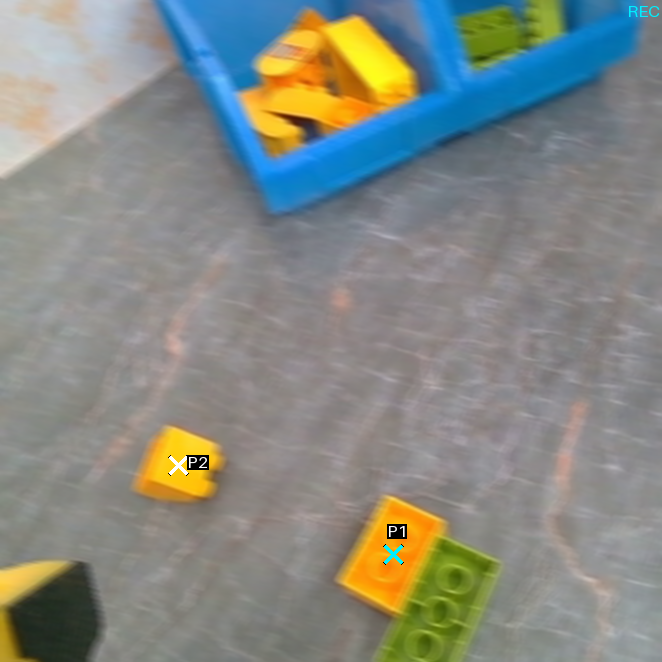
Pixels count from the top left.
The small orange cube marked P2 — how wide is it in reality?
Roughly 38 mm.
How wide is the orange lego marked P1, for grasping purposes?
Roughly 33 mm.
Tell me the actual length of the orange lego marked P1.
Roughly 49 mm.
